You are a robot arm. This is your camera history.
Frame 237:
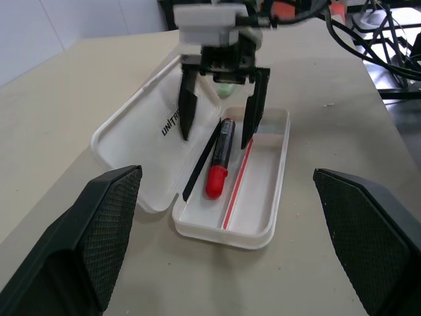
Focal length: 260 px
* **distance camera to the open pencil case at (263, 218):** 22 cm
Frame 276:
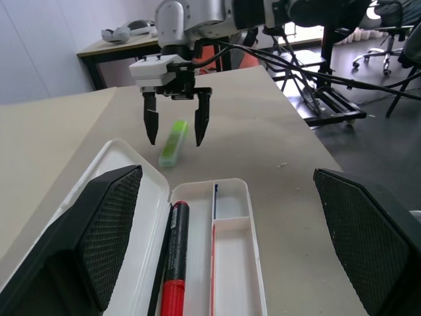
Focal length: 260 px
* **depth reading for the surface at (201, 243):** 26 cm
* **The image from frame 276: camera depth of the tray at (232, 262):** 23 cm
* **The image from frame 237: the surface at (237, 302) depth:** 17 cm
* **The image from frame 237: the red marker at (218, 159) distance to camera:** 26 cm
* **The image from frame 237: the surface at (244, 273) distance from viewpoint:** 19 cm
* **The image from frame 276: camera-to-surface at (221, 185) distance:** 31 cm
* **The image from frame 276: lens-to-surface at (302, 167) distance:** 32 cm
